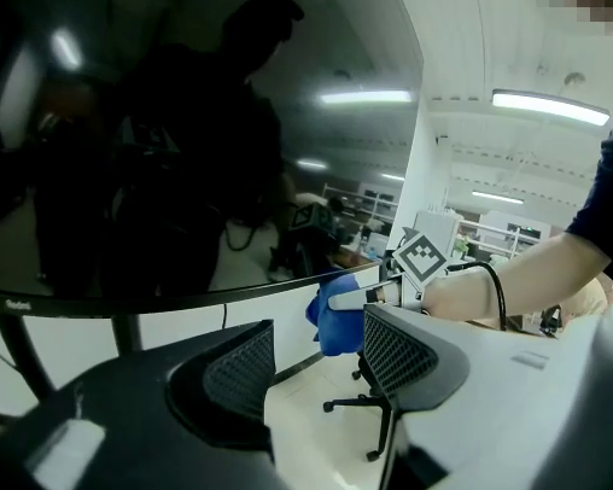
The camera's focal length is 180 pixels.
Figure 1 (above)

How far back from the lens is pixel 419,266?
Around 0.224 metres.
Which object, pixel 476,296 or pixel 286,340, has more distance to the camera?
Pixel 286,340.
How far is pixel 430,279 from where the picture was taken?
Around 0.212 metres.
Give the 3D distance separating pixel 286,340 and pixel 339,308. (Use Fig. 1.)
Around 0.884 metres.
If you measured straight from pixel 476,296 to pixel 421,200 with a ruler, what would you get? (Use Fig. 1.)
Around 2.544 metres.
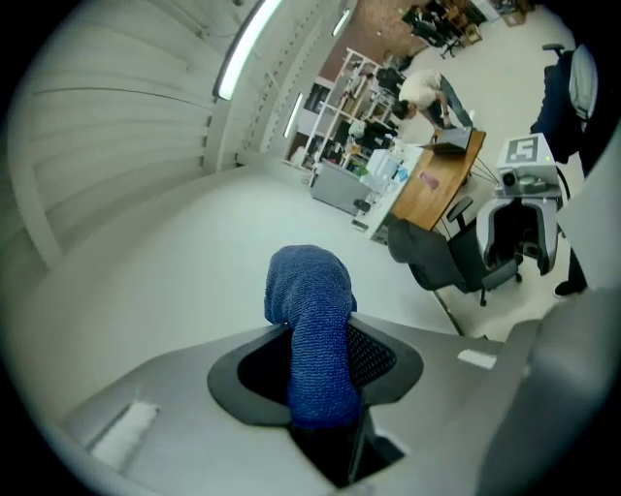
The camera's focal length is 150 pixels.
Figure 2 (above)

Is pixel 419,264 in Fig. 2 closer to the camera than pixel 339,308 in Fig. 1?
No.
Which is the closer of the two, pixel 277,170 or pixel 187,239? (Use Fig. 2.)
Pixel 187,239.
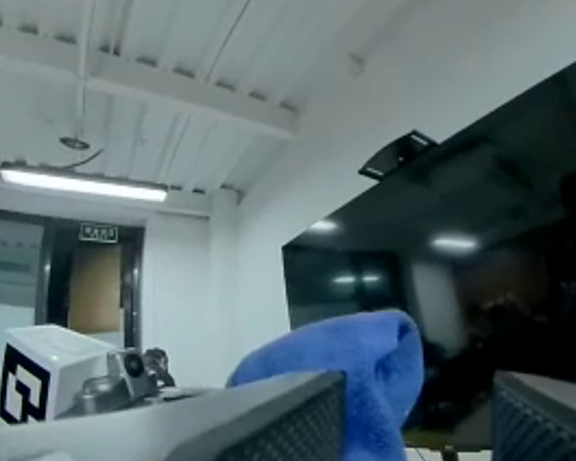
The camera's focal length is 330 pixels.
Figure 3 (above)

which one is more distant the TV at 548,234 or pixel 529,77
Pixel 529,77.
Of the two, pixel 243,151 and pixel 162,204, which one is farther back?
Pixel 162,204.
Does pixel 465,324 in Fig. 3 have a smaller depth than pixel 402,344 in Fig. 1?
No.
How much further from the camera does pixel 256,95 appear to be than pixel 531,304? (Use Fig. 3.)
Around 1.779 metres.
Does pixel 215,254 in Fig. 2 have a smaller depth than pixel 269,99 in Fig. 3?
Yes.
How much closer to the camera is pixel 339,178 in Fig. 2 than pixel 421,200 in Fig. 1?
0.311 metres.
